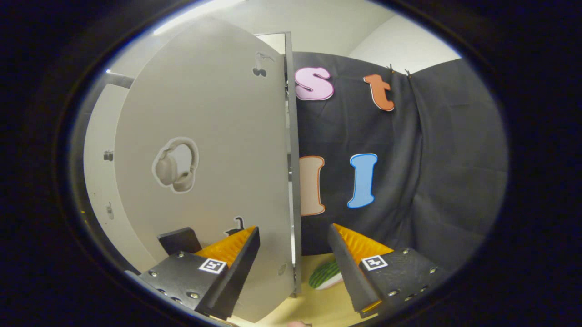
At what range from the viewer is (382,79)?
62.9cm

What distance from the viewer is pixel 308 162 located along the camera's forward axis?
0.635m

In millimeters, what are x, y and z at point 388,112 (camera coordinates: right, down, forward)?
(548, -344, 637)

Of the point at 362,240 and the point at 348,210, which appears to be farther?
the point at 348,210

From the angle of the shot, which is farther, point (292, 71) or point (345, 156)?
point (345, 156)

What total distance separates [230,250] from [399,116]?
38.10 inches

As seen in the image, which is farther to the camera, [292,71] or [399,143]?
[399,143]

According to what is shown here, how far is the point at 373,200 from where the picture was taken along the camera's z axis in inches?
26.57

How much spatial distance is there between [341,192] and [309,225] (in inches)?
9.78

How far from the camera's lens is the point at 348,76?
24.26 inches

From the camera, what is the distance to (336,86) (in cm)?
61.4

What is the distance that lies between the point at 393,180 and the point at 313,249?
2.078 ft

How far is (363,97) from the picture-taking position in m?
0.628

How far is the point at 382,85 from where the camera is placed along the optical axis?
0.628m

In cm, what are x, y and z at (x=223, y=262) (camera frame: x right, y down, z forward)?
(-4.4, 7.0, 6.6)

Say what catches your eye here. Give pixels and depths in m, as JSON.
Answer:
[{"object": "watermelon-slice toy", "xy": [325, 275], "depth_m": 0.460}]

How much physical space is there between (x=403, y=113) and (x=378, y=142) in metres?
0.319

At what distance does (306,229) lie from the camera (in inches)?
27.23
